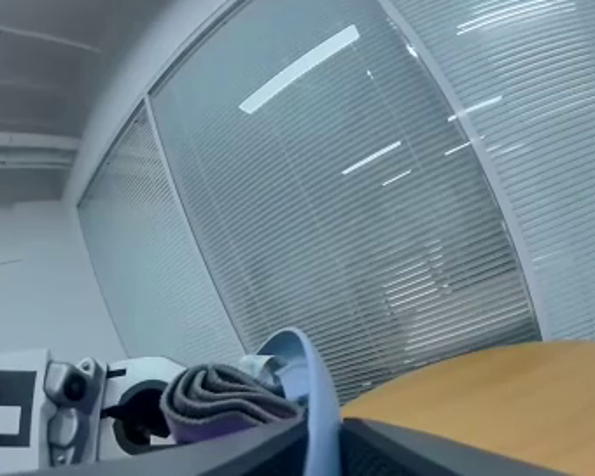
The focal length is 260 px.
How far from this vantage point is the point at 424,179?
2.426 feet

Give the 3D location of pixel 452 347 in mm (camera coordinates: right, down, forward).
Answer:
(490, 336, 695)

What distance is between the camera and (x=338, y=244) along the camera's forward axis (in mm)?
873

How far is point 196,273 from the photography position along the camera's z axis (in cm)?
117.2

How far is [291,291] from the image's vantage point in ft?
3.163

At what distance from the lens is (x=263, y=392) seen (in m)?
0.126

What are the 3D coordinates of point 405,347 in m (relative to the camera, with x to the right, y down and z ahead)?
(0.353, 0.356, 0.770)

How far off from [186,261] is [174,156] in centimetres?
49.3

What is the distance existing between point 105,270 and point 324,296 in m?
1.548

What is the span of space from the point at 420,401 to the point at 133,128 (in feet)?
5.916

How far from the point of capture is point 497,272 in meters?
0.637

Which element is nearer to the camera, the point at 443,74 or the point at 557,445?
the point at 557,445

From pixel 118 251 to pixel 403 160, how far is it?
1615mm

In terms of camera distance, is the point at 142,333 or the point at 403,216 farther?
the point at 142,333

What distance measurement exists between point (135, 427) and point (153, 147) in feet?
4.657

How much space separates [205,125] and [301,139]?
1.573 ft

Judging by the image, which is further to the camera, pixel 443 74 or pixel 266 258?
pixel 266 258

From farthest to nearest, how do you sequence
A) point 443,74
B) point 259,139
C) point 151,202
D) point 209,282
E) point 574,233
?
point 151,202
point 209,282
point 259,139
point 443,74
point 574,233

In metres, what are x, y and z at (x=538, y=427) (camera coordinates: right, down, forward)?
(0.397, 0.301, 0.253)

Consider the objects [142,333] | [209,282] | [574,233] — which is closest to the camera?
[574,233]

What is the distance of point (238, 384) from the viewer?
130 millimetres

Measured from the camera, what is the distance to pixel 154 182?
1.289 m

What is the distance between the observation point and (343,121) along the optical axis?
84.9 centimetres
